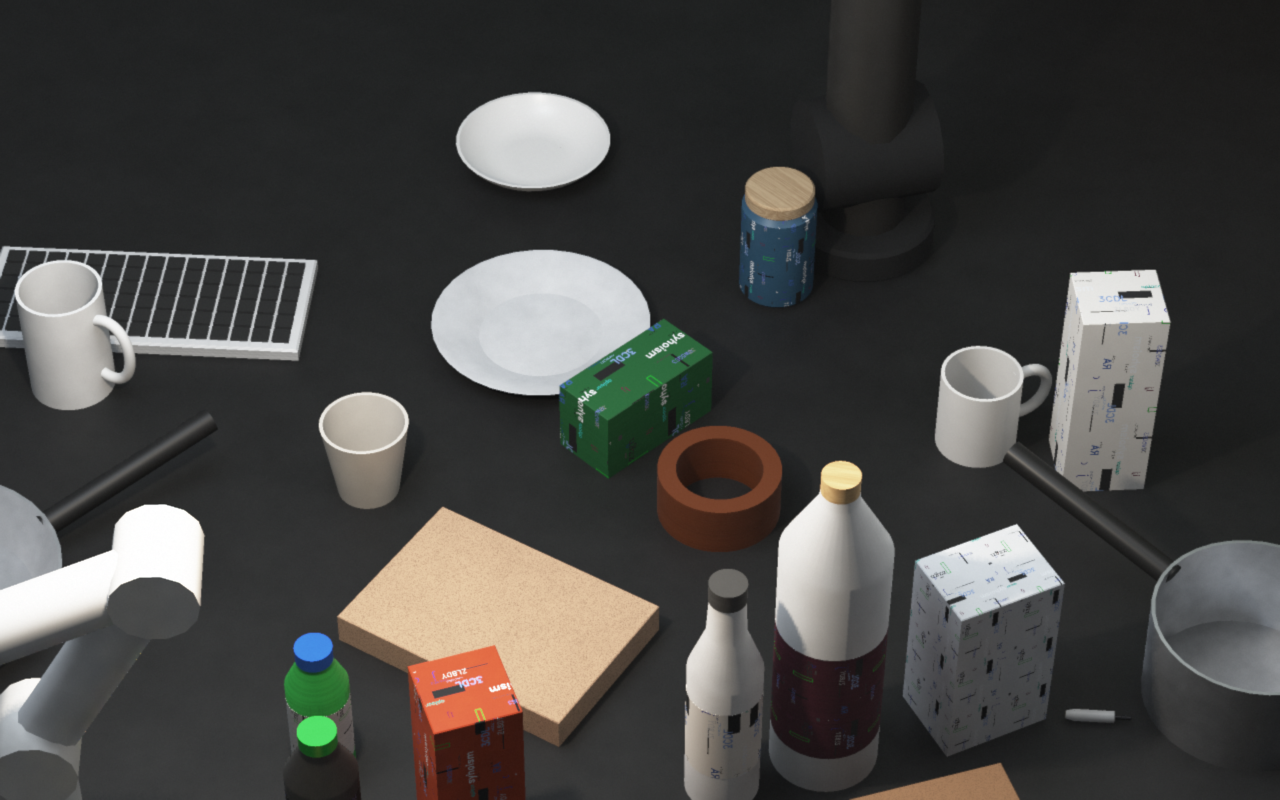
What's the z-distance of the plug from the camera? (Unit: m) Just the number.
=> 2.54
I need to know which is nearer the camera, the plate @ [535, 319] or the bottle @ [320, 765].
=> bottle
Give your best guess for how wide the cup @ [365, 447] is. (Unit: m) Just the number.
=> 0.07
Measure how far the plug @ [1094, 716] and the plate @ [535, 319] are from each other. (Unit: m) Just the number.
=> 0.68
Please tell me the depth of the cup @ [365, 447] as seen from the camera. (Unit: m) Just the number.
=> 2.75
